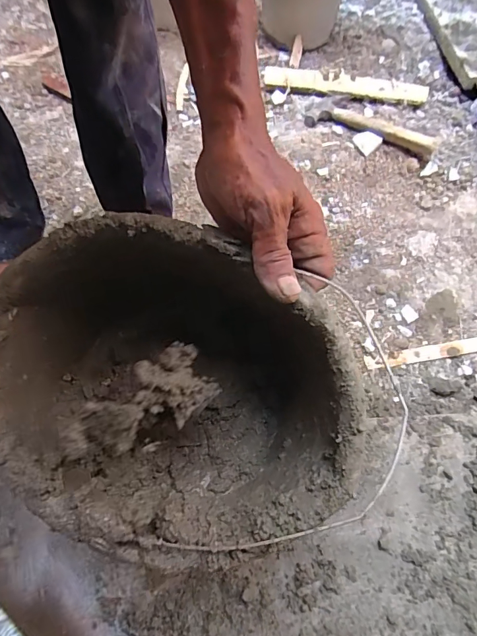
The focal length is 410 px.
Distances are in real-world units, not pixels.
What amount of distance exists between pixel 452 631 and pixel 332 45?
4.724 ft

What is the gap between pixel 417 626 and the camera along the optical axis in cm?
39.7

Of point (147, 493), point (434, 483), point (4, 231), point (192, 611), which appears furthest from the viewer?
point (4, 231)

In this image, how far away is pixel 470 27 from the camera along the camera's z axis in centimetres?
122.0

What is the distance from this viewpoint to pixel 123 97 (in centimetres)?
52.5

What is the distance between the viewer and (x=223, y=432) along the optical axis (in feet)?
1.38

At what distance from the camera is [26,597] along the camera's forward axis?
39.4cm

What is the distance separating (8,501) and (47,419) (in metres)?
0.17

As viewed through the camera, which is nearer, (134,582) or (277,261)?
(277,261)

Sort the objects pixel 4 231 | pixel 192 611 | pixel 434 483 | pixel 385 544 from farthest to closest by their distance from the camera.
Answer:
1. pixel 4 231
2. pixel 434 483
3. pixel 385 544
4. pixel 192 611

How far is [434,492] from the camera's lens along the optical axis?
1.626 ft

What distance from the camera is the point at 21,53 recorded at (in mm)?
1210

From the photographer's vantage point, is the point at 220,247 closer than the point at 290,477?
Yes

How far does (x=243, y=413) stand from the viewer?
17.11 inches

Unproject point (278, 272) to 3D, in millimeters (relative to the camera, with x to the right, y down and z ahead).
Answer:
(28, -29, 294)

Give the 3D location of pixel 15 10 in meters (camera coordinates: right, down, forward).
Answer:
(-0.662, -0.894, 1.335)

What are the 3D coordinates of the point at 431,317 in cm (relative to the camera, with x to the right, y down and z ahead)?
(34.4, 0.7, 73.4)

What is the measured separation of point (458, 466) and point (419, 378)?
7.03 inches

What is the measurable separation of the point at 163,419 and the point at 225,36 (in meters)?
0.29

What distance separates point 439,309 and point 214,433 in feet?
1.70

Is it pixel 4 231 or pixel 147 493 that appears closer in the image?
pixel 147 493

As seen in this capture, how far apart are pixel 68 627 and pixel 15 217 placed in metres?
0.58

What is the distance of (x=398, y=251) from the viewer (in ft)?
2.69
